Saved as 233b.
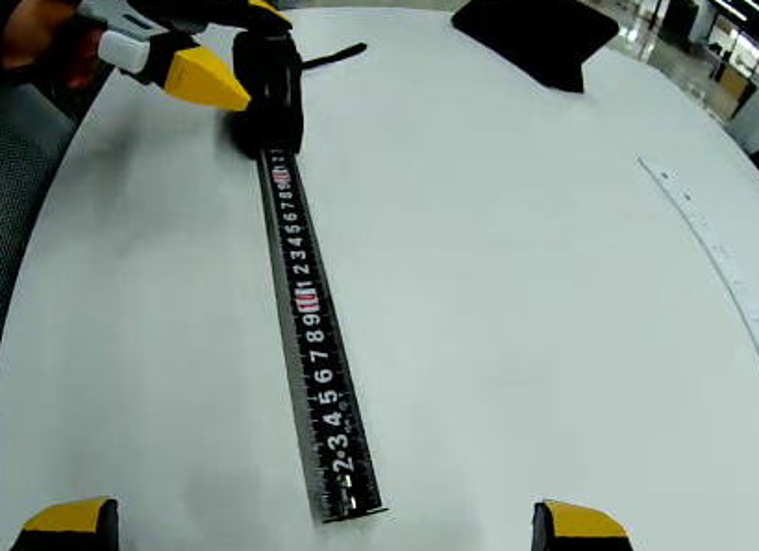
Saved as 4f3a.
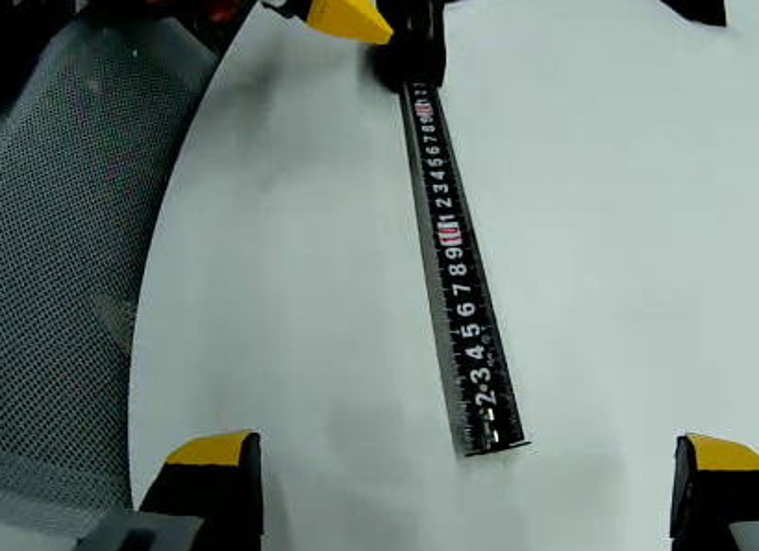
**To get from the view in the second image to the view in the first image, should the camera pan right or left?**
right

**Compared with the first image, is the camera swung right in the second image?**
no

